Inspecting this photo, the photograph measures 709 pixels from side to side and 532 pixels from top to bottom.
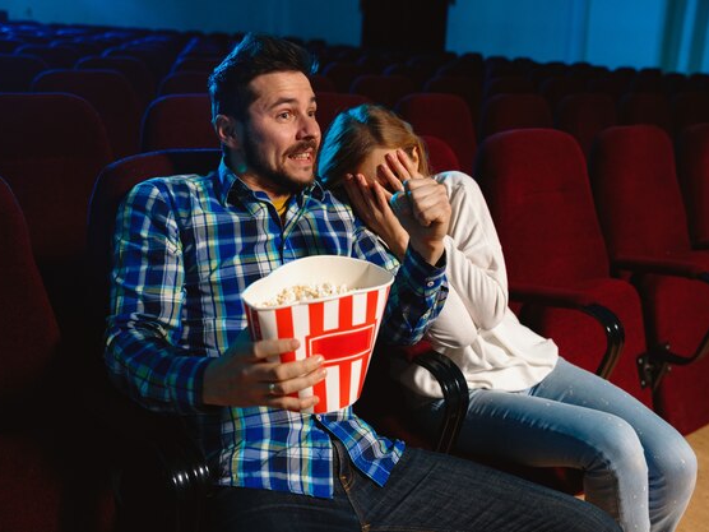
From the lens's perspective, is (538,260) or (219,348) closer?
(219,348)

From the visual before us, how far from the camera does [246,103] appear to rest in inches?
53.9

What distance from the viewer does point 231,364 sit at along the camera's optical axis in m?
0.98

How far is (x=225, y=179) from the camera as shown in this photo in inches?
53.6

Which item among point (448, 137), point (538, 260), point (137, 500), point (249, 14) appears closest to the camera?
point (137, 500)

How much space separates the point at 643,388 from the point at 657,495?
0.67 meters

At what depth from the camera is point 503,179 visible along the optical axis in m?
2.09

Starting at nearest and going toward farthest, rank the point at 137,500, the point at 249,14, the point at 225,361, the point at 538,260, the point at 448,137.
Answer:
the point at 225,361
the point at 137,500
the point at 538,260
the point at 448,137
the point at 249,14

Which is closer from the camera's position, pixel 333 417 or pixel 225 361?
pixel 225 361

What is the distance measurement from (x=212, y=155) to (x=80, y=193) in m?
0.66

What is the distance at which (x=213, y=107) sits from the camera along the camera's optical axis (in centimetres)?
145

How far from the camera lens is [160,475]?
1106 millimetres

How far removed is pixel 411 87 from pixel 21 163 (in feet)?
9.58

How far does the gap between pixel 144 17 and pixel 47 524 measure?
13.4 meters

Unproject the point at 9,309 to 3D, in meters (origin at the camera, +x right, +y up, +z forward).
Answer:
(-0.54, -0.07, 1.26)

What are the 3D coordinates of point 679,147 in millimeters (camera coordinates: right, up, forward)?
(1154, 422, 2894)

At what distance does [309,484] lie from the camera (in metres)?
1.18

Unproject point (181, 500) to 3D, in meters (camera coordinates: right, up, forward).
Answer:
(-0.23, -0.31, 1.08)

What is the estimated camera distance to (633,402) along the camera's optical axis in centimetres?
162

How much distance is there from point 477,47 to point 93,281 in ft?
39.6

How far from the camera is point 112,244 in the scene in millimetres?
1284

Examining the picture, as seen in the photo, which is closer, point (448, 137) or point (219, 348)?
point (219, 348)

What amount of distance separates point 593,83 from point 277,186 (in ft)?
17.9
